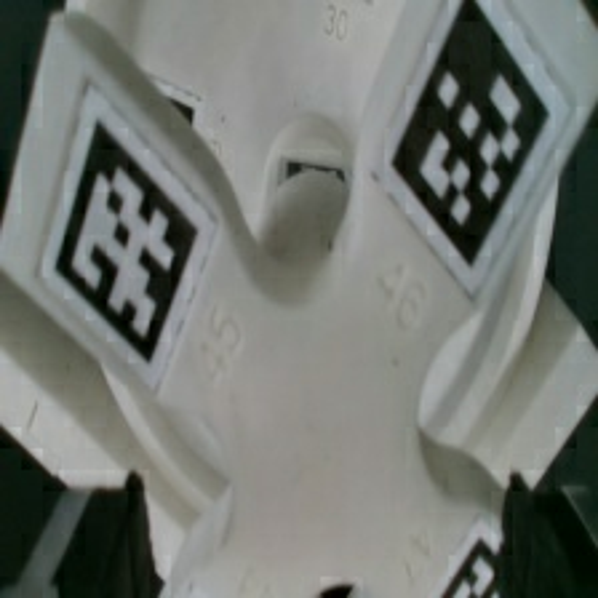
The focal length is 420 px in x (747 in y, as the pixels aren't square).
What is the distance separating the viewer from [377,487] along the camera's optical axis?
0.091 meters

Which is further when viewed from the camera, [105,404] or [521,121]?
[105,404]

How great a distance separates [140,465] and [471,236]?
0.166 metres

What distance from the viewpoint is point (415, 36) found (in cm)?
7.3

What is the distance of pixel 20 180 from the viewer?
2.95 inches

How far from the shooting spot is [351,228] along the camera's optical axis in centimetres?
8.1

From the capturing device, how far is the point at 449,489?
0.311 ft

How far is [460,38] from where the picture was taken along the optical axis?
7.2cm

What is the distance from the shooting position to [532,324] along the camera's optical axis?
0.628ft

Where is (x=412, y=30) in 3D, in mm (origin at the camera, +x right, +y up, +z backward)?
(19, 25, -73)

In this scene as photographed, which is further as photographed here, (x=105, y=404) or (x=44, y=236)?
(x=105, y=404)

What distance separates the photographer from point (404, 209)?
78 millimetres

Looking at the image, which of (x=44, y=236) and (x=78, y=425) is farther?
(x=78, y=425)

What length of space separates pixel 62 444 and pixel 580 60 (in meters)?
0.198

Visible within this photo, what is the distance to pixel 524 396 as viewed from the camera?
0.186 metres

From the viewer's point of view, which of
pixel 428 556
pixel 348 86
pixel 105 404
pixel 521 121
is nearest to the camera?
pixel 521 121

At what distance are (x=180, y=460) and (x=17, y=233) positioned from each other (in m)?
0.139

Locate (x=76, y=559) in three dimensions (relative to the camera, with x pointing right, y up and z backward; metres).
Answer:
(-0.036, -0.024, -0.067)

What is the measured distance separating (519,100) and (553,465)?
188 millimetres

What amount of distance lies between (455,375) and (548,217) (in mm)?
57

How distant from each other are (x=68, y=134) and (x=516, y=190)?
80 mm

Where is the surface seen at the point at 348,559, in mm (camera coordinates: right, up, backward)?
(10, -33, -95)

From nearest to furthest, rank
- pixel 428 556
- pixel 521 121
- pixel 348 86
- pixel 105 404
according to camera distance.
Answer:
pixel 521 121 → pixel 428 556 → pixel 348 86 → pixel 105 404
